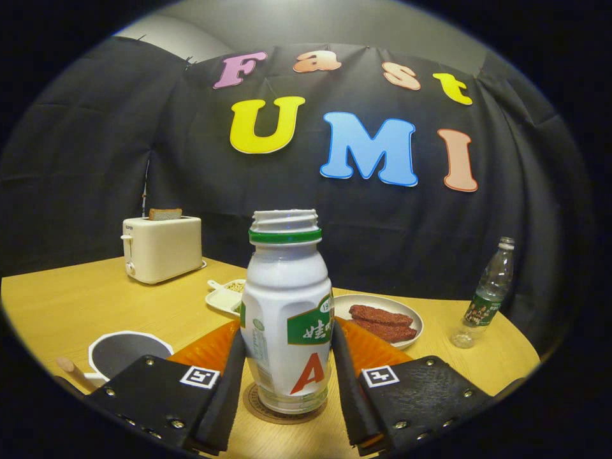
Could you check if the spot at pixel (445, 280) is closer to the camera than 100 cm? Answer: Yes.
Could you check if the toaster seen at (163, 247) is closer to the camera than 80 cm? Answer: Yes.
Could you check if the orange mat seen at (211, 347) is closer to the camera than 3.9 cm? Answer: No.
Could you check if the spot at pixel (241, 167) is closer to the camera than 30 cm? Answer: No.
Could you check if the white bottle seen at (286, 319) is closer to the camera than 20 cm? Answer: Yes.
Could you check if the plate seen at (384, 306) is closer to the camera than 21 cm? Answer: No.
